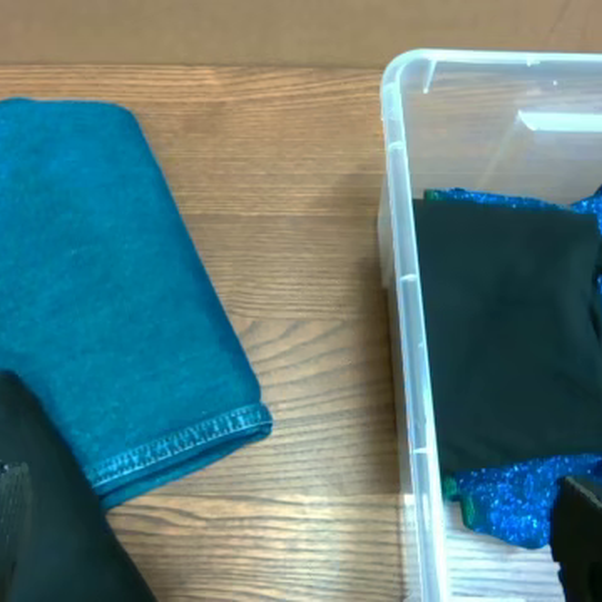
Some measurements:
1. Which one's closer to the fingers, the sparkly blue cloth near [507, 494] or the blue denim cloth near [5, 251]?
The sparkly blue cloth
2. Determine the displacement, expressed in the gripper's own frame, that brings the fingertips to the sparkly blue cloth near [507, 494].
Right 12.7 centimeters, then down 16.4 centimeters, then forward 16.1 centimeters
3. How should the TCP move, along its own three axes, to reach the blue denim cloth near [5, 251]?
Left 18.3 centimeters, then down 5.3 centimeters, then forward 25.9 centimeters
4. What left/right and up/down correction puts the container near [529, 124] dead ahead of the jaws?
Right 15.4 centimeters, then up 2.2 centimeters
